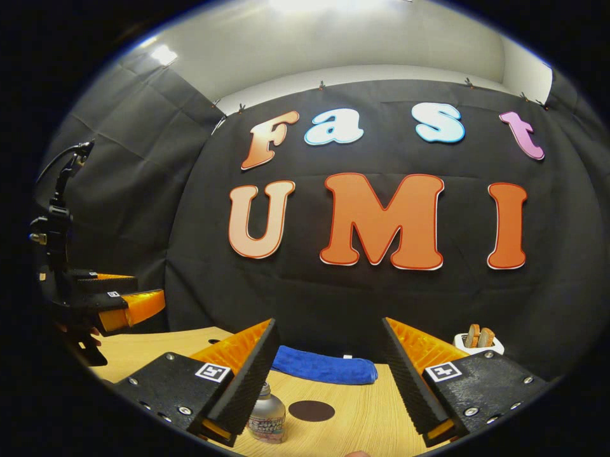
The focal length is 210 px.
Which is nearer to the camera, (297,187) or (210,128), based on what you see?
(297,187)

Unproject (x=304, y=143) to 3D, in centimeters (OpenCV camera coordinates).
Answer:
(-0.8, -35.7, 71.1)

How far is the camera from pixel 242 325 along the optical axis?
0.695m

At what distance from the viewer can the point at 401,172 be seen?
55.2 centimetres

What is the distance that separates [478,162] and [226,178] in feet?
3.078

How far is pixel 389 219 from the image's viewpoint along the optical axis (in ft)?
1.799

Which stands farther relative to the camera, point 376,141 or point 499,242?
point 376,141

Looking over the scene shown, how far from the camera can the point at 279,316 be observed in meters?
0.639

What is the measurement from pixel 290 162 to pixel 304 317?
0.595 meters

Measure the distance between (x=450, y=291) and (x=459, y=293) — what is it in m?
0.032

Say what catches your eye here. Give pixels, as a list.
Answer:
- dark round coaster (311, 410)
- water bottle (267, 419)

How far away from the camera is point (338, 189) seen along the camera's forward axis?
0.620 meters

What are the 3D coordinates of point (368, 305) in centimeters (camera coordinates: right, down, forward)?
(18.1, 24.8, 54.1)

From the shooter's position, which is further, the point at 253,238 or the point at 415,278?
the point at 253,238

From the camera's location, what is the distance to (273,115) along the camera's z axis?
811 millimetres

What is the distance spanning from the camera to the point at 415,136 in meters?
0.545

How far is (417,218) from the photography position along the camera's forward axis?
1.704 feet

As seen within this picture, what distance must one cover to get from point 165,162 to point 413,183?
39.80 inches
